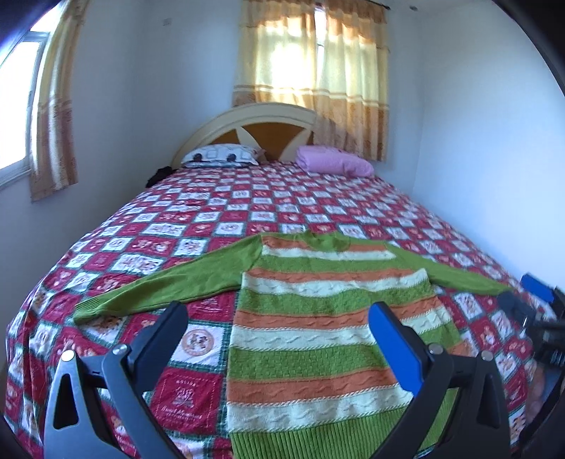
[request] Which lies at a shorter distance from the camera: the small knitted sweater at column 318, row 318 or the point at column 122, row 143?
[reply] The small knitted sweater at column 318, row 318.
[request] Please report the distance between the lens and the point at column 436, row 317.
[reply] Around 11.3 in.
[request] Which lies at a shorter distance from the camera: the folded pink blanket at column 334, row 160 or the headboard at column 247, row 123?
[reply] The folded pink blanket.
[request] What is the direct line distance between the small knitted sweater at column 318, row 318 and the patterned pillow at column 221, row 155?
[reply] Around 59.3 in.
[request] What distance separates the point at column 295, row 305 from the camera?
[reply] Around 14.0 in.
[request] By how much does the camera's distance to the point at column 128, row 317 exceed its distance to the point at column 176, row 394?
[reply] Around 3.8 in.
